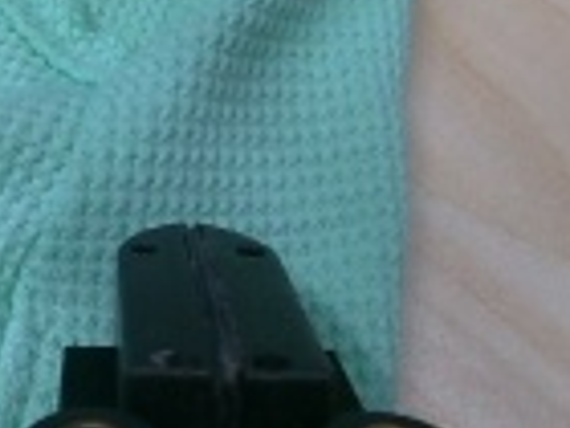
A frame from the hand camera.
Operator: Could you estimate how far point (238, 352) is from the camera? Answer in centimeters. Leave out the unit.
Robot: 7.5
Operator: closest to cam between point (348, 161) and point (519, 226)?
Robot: point (348, 161)
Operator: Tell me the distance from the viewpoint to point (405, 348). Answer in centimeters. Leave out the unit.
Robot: 11.3
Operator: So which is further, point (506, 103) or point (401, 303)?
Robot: point (506, 103)
